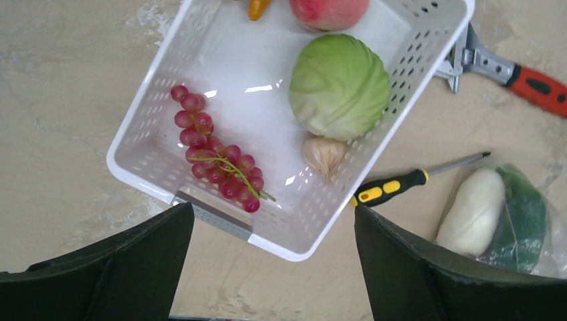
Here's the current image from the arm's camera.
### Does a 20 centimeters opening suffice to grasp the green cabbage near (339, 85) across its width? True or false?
True

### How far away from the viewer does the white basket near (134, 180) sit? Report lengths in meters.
Around 0.249 meters

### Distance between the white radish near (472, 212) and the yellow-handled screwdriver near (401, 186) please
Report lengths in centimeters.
Around 9.7 centimeters

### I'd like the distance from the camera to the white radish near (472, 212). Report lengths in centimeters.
Around 35.7 centimeters

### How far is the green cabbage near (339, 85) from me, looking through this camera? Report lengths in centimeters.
Around 24.5 centimeters

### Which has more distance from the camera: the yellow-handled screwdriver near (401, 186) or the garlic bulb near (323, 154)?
The yellow-handled screwdriver

